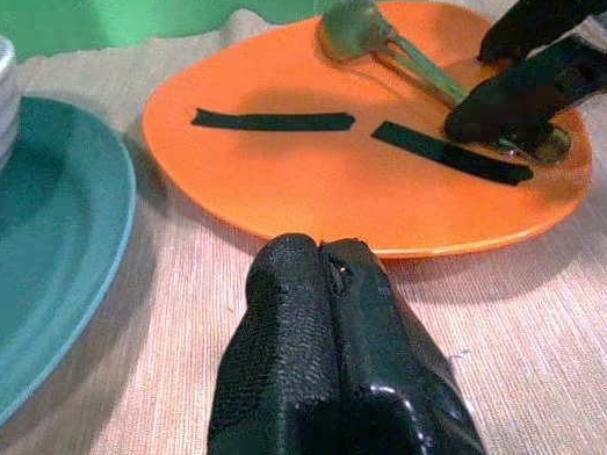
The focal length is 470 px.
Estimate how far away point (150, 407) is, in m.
0.165
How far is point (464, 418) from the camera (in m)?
0.062
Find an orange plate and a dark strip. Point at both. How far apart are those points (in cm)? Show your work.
Orange plate: pixel (329, 186), depth ≈ 22.3 cm
Dark strip: pixel (445, 152), depth ≈ 23.1 cm
Difference in the image plane ≈ 6.0 cm
Depth difference = 23.1 − 22.3 = 0.8 cm
Distance = √(difference in the image plane² + depth difference²) = √(6.0² + 0.8²) = 6.1 cm
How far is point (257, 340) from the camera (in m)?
0.068
